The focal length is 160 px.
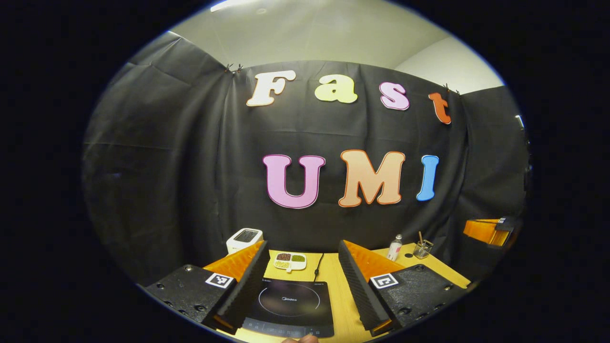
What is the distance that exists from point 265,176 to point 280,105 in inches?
16.92

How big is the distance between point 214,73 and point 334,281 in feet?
4.699

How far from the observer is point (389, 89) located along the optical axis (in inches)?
25.38

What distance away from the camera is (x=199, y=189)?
62.3 centimetres

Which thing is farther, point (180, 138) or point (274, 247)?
point (274, 247)

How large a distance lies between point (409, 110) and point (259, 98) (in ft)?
2.806

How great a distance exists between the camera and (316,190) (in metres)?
0.709

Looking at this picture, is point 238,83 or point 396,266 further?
point 238,83

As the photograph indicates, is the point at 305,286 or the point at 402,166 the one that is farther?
the point at 402,166

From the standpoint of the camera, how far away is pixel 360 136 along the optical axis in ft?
2.220

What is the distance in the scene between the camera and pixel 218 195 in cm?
72.1

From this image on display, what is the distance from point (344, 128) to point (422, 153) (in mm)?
468

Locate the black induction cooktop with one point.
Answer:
(288, 307)

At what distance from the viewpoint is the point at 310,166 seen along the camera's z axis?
0.701 meters

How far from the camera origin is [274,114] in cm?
72.9

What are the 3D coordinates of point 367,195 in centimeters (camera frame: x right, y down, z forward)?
(29.9, 12.2, 67.9)

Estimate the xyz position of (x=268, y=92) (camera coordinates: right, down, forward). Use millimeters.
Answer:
(-213, -529, 743)

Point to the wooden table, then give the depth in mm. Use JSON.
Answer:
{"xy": [333, 276], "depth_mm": 512}

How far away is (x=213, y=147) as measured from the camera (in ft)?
2.339
